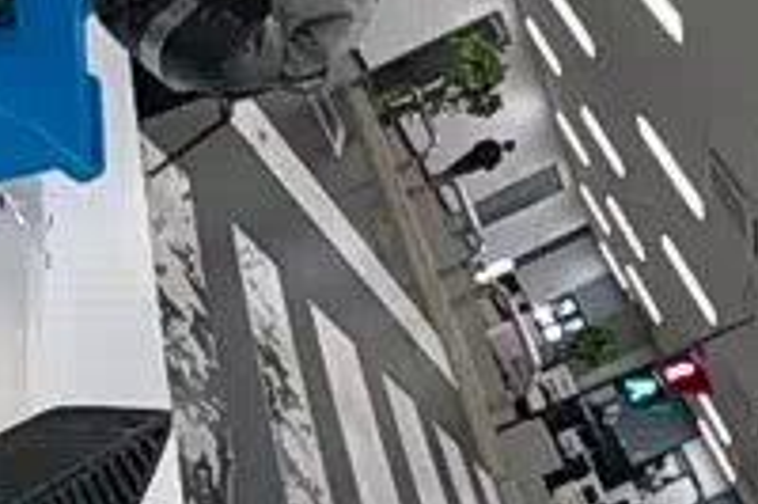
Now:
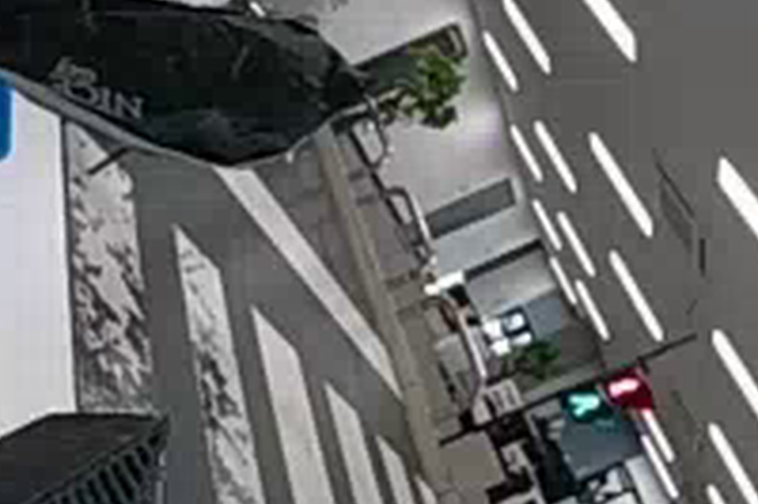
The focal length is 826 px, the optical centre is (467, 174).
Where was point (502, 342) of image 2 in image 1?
[554, 328]
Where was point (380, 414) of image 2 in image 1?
[437, 403]
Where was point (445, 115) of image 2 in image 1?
[490, 103]
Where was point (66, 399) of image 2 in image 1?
[161, 396]
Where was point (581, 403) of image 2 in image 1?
[637, 388]
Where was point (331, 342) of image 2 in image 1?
[387, 333]
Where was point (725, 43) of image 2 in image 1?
out of view
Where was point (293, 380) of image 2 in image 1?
[352, 372]
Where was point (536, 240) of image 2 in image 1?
[585, 225]
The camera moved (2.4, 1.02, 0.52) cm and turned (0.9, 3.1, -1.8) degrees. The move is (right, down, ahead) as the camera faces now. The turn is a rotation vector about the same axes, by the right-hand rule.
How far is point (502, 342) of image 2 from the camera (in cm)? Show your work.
Match in image 1: (554, 328)
Lens distortion: small
Corrected for the turn = (554, 328) rotated by (-0.9, -3.1, 1.8) degrees = (504, 343)
Disparity in x = 504 - 502 = 2 px, too small to triangulate
Depth ≈ 848.2 cm
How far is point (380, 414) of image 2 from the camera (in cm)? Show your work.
Match in image 1: (437, 403)
Lens distortion: small
Corrected for the turn = (437, 403) rotated by (-0.9, -3.1, 1.8) degrees = (384, 416)
Disparity in x = 384 - 380 = 4 px, too small to triangulate
Depth ≈ 581.7 cm
